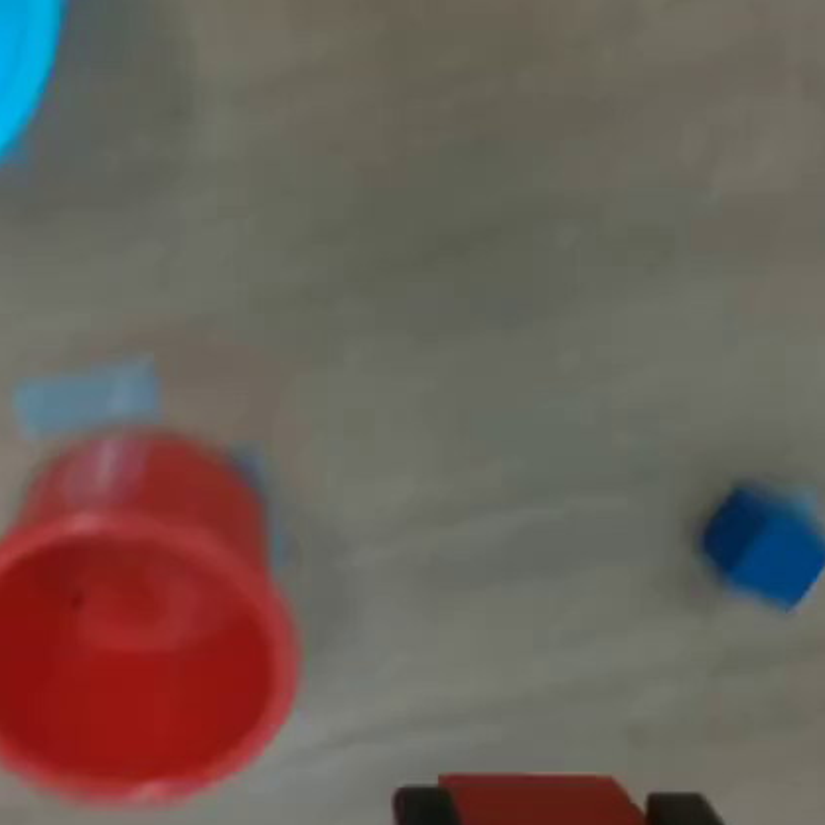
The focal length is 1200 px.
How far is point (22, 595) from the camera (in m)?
0.363
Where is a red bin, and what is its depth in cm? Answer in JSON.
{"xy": [121, 648], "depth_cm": 39.7}
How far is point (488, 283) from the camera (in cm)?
35.4
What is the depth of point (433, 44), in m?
0.325
